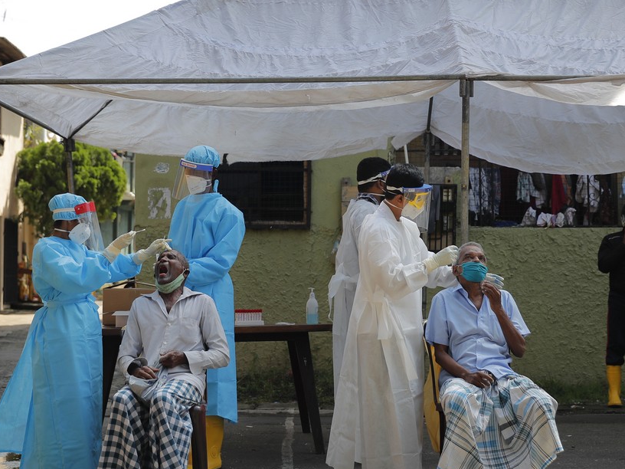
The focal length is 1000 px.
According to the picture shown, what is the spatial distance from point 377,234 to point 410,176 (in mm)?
405

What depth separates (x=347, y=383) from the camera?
5.89 meters

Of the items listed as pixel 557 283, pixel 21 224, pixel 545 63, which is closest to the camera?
pixel 545 63

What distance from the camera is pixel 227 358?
5726mm

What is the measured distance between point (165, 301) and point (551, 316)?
523 centimetres

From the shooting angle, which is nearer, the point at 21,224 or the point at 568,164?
the point at 568,164

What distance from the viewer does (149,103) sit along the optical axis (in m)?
8.35

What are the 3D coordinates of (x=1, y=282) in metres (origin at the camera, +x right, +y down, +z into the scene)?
(-7.05, 1.09, 22.64)

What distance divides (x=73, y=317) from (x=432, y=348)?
2.11 meters

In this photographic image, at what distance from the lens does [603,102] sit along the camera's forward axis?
653 centimetres

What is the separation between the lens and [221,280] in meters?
6.47

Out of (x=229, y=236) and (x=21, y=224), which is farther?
(x=21, y=224)

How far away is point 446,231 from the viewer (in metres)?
10.1

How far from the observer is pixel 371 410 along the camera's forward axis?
5.66 meters

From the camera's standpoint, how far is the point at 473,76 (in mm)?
5970

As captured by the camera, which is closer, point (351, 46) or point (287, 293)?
point (351, 46)

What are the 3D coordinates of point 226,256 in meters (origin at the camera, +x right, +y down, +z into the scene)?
(-0.55, 0.14, 6.37)

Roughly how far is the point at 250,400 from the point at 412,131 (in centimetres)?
303

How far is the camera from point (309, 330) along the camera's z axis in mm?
6909

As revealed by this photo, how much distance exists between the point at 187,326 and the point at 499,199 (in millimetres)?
5420

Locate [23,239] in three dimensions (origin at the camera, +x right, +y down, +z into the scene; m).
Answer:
(-7.26, 0.12, 25.00)

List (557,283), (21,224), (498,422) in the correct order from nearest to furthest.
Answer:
1. (498,422)
2. (557,283)
3. (21,224)

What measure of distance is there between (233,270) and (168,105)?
2.32 m
